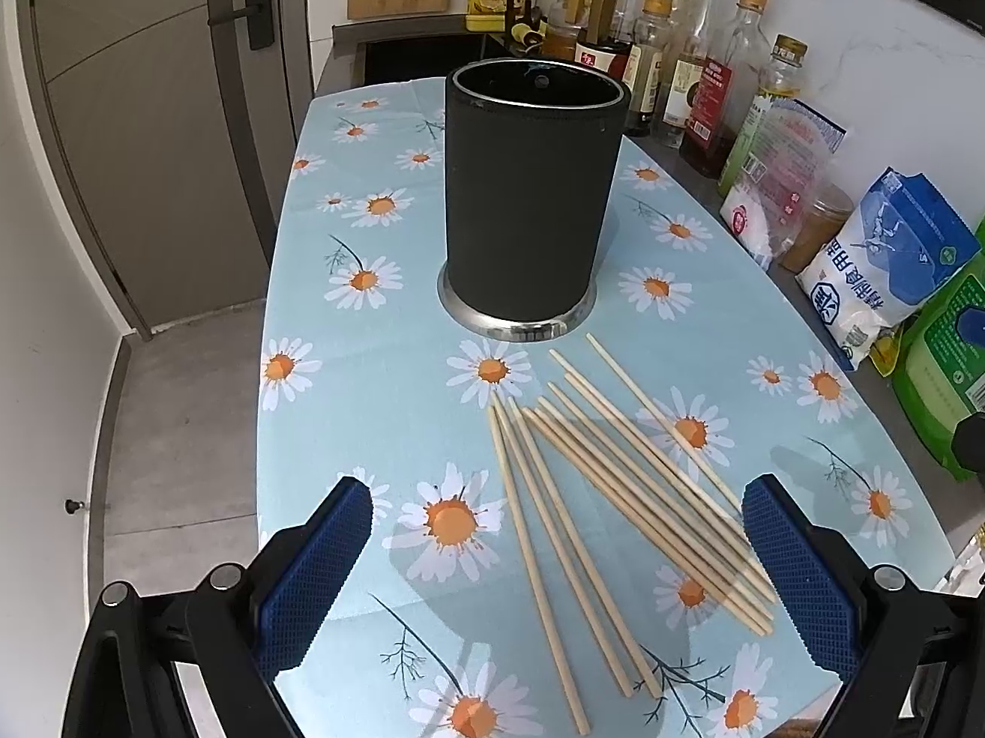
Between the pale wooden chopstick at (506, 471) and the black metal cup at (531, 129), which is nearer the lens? the black metal cup
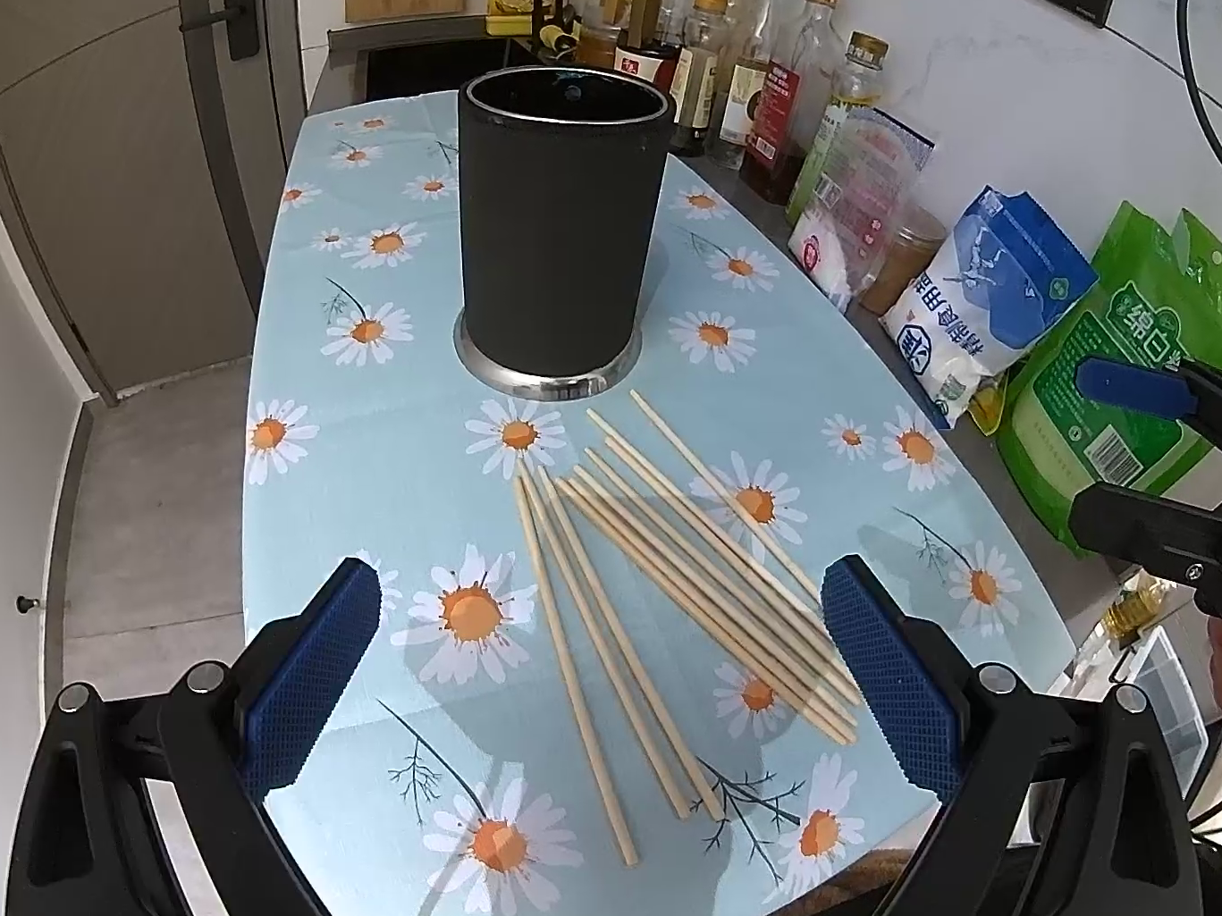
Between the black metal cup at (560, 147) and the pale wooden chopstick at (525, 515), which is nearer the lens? the black metal cup
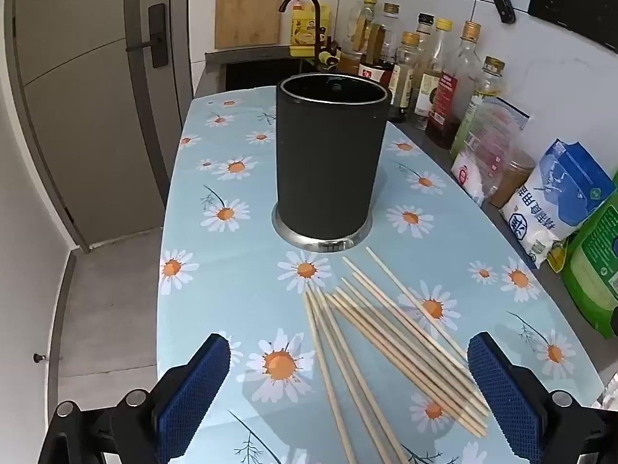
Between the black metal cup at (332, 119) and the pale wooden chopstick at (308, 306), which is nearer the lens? the black metal cup
